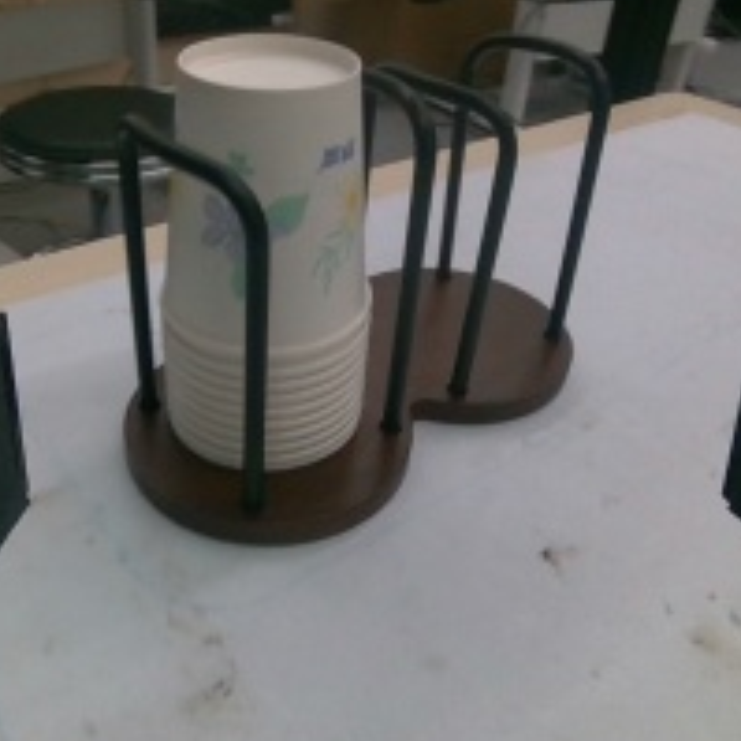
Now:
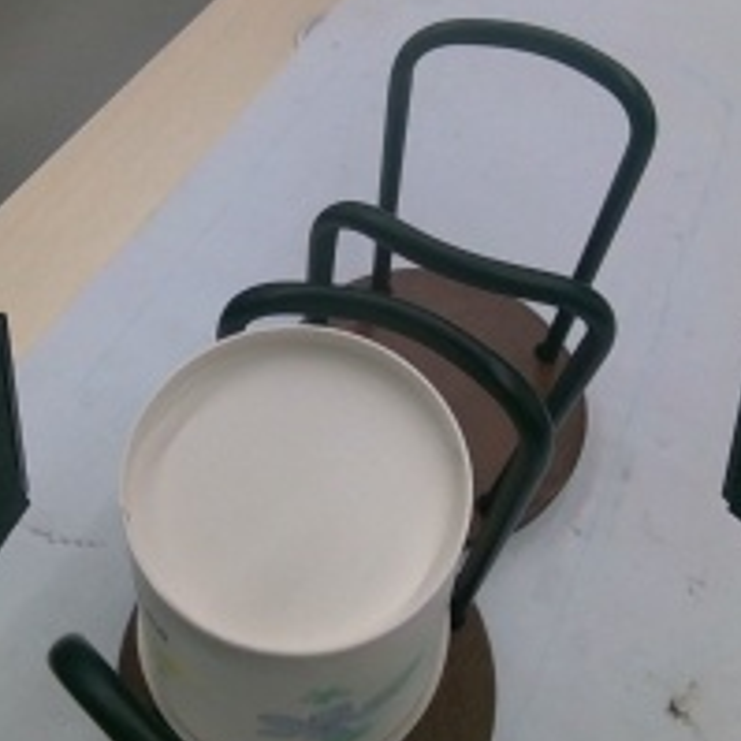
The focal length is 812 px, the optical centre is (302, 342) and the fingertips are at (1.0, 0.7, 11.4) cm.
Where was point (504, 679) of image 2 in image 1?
[414, 491]
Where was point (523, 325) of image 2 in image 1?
[529, 310]
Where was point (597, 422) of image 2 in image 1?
[577, 393]
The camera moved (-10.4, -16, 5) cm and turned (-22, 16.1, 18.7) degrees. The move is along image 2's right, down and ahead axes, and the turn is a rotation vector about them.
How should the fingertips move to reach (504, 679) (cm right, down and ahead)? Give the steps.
Same point in image 1: (414, 491)
Lens distortion: small
Without the rotation = (414, 491) rotated by (22, -16.1, -18.7) degrees = (176, 172)
Disparity in y = 172 - 679 = -507 px
Pixels from centre = 172 - 342 = -170 px
Depth = (focal length · move down - pixels from centre · move ahead) / disparity = (812 · (-16) - (-170) · 5) / (-507) = (-12992 - (-850)) / (-507) = -12142 / (-507) = 23.9 cm
Right of the camera = (x - centre x) · depth / focal length = (504 - 302) · 23.9 / 812 = 5.9 cm
Down from the camera = (y - centre y) · depth / focal length = (679 - 342) · 23.9 / 812 = 9.9 cm
Offset = (right, down, depth) - fingertips = (5.9, 9.9, 23.9) - (1.0, 0.7, 11.4) = (4.9, 9.2, 12.5) cm
Between the fingers? no
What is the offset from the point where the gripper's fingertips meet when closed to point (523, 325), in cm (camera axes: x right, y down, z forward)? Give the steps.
Same point in image 1: (529, 310)
Lens distortion: small
Without the rotation = (529, 310) rotated by (22, -16.1, -18.7) degrees = (230, -54)
Disparity in y = -54 - 325 = -379 px
Pixels from centre = -54 - 342 = -396 px
Depth = (focal length · move down - pixels from centre · move ahead) / disparity = (812 · (-16) - (-396) · 5) / (-379) = (-12992 - (-1980)) / (-379) = -11012 / (-379) = 29.1 cm
Right of the camera = (x - centre x) · depth / focal length = (523 - 302) · 29.1 / 812 = 7.9 cm
Down from the camera = (y - centre y) · depth / focal length = (325 - 342) · 29.1 / 812 = -0.6 cm
Offset = (right, down, depth) - fingertips = (7.9, -0.6, 29.1) - (1.0, 0.7, 11.4) = (6.9, -1.3, 17.7) cm
Between the fingers? no
